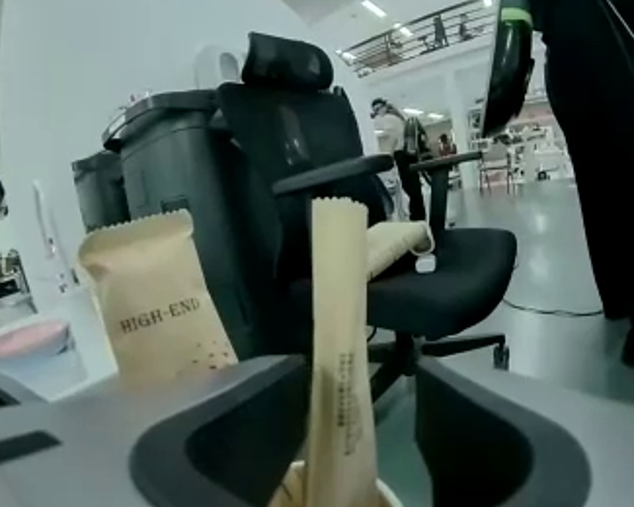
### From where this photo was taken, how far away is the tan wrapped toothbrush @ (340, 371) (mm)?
That's 104 millimetres.

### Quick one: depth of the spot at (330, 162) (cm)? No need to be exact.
95 centimetres or so.

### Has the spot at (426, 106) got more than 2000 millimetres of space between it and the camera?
yes

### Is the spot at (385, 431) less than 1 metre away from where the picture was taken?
yes

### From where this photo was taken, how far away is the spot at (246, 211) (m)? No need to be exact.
Its depth is about 0.94 metres.

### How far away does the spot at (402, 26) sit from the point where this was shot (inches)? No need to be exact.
Roughly 201 inches from the viewpoint.

